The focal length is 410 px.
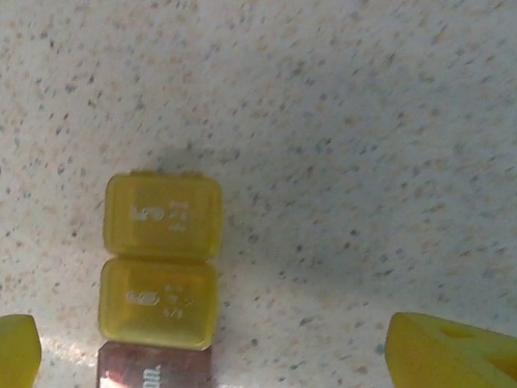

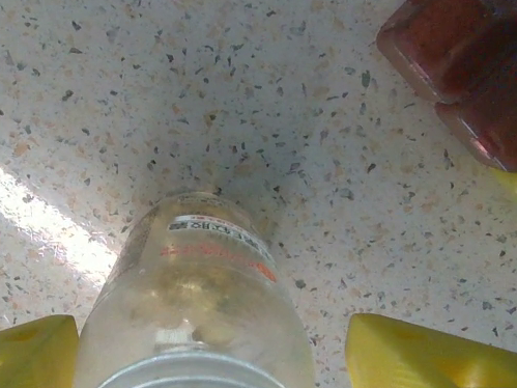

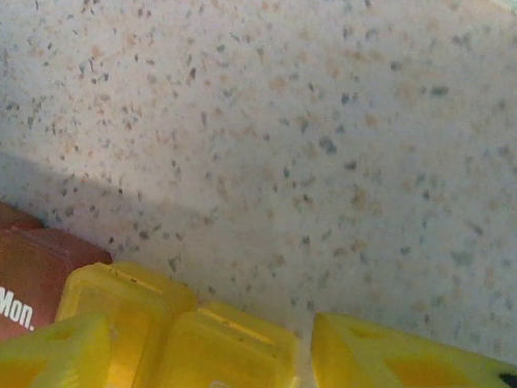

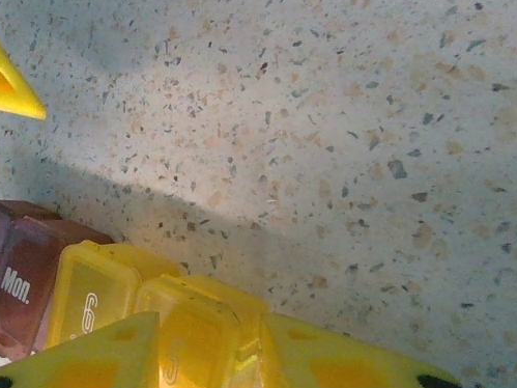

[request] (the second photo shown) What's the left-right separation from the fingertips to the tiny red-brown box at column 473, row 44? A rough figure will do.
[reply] Right by 7 centimeters.
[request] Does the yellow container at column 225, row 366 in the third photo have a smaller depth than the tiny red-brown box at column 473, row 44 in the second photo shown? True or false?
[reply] True.
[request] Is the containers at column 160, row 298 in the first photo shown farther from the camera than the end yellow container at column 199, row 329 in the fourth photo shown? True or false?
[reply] True.
